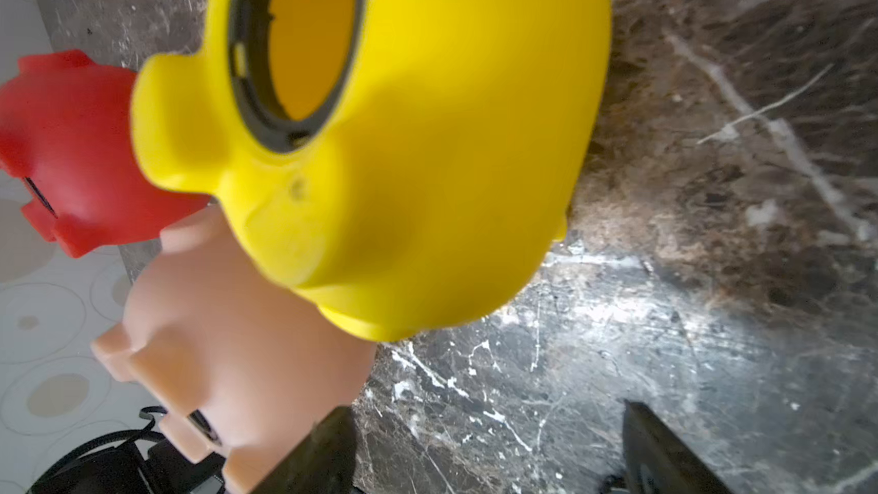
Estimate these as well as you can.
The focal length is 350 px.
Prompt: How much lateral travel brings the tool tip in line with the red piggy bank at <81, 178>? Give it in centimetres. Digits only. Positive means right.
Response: -24.4

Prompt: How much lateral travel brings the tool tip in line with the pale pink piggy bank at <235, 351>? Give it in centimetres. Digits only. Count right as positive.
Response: -10.0

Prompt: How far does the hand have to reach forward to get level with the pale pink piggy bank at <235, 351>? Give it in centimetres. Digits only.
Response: 3.7

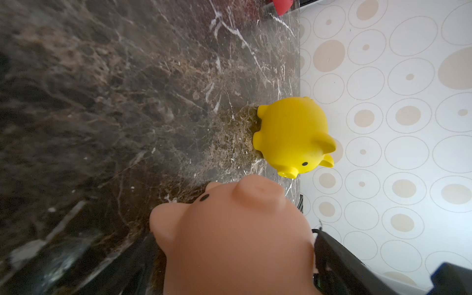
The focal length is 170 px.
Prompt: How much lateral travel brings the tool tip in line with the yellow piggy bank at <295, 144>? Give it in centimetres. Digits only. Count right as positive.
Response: 8.2

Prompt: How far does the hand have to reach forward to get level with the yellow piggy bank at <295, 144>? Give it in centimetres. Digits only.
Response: 13.5

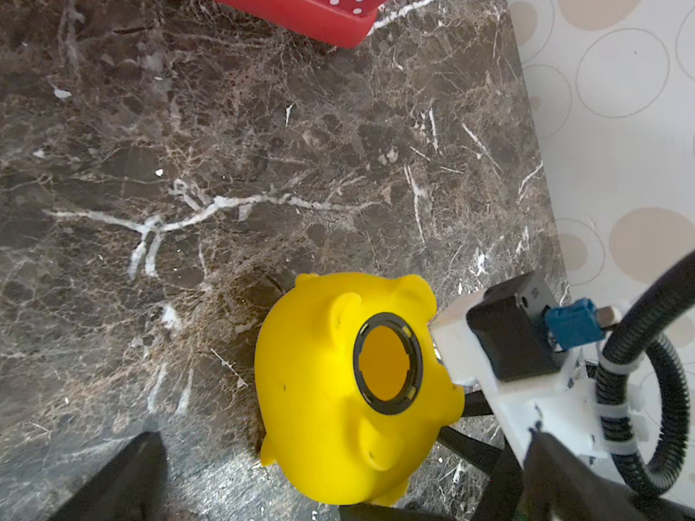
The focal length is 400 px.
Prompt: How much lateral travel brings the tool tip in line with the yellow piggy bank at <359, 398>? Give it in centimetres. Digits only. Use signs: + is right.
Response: 0.7

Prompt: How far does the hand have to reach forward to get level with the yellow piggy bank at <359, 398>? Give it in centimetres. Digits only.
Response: 7.1

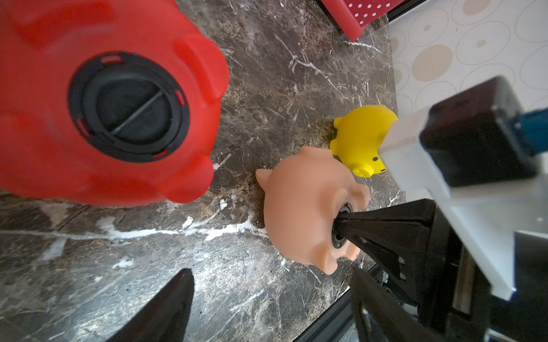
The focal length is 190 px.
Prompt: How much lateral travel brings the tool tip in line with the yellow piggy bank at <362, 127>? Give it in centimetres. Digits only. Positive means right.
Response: 14.7

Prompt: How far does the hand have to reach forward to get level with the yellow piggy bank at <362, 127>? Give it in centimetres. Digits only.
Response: 24.2

